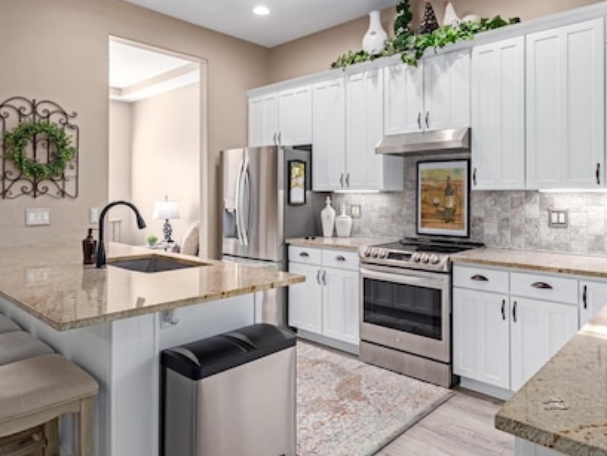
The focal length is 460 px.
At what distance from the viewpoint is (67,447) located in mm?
2376

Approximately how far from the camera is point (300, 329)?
14.7 feet

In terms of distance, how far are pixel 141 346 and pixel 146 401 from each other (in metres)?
0.24

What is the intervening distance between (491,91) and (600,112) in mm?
738

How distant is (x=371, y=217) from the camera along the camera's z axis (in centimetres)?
450

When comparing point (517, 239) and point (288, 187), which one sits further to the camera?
point (288, 187)

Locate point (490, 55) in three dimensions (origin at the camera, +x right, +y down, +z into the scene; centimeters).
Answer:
(137, -126, 324)

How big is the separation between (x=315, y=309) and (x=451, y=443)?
1.84 meters

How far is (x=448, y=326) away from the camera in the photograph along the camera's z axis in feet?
10.6

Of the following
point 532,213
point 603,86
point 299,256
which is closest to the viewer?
point 603,86

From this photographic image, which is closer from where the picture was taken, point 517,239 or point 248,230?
point 517,239

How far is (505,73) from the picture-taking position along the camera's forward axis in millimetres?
3173

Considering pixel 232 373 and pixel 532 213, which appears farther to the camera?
pixel 532 213

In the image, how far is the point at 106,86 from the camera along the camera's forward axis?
4089 millimetres

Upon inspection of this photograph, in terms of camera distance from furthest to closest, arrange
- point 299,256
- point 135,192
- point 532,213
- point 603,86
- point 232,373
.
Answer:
point 135,192 → point 299,256 → point 532,213 → point 603,86 → point 232,373

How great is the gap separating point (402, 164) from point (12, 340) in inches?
124

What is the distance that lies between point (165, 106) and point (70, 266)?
5330mm

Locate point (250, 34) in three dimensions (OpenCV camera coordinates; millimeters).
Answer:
(-588, -2148, 5028)

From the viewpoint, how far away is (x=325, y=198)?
15.8ft

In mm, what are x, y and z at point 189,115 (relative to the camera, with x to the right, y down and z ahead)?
(-1714, -1713, 6964)

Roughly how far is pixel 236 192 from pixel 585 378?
3914 mm

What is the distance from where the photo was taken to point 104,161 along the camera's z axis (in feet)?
13.5

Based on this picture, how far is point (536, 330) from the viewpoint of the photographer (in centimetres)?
285
